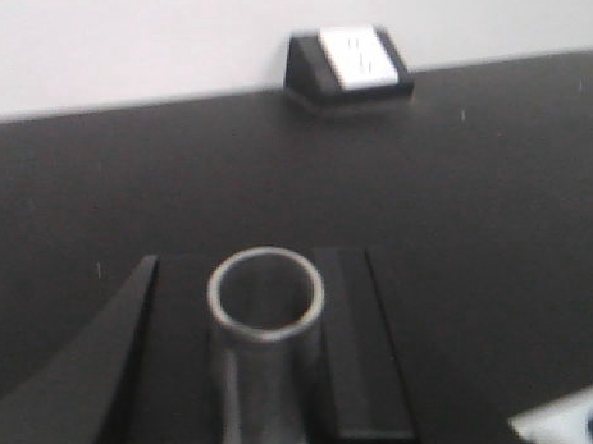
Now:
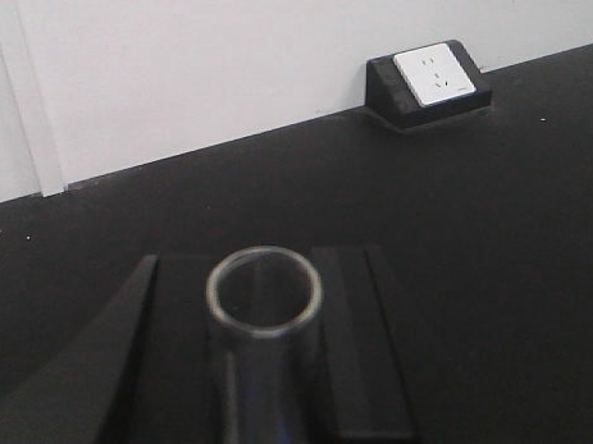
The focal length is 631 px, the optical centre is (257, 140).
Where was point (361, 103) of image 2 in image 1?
[281, 78]
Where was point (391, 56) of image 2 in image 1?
[316, 34]
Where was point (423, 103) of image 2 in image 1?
[346, 87]
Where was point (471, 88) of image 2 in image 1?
[395, 79]
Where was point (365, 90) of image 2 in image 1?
[286, 65]
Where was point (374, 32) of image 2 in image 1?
[300, 6]
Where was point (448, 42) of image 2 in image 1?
[375, 27]
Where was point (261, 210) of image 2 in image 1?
[161, 173]
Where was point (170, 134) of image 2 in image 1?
[63, 86]
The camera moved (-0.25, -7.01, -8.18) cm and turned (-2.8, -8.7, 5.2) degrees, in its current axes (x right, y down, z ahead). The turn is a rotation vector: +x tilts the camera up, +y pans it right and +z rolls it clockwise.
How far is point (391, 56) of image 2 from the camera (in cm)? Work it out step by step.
Match in image 1: (316, 34)
Lens distortion: small
Without the rotation = (316, 34) rotated by (2.8, 8.7, -5.2) degrees = (404, -11)
Parallax in y = -11 - 56 = -67 px
Pixels from centre = -11 - 140 = -151 px
Depth = (focal length * move down - pixels from centre * move ahead) / parallax = (631 * (-7.01) - (-151) * (-8.18)) / (-67) = (-4423.31 - 1235.18) / (-67) = -5658.49 / (-67) = 84.5 cm
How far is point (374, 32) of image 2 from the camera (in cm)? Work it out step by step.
Match in image 1: (300, 6)
Lens distortion: small
Without the rotation = (300, 6) rotated by (2.8, 8.7, -5.2) degrees = (385, -38)
Parallax in y = -38 - 32 = -70 px
Pixels from centre = -38 - 140 = -178 px
Depth = (focal length * move down - pixels from centre * move ahead) / parallax = (631 * (-7.01) - (-178) * (-8.18)) / (-70) = (-4423.31 - 1456.04) / (-70) = -5879.35 / (-70) = 84.0 cm
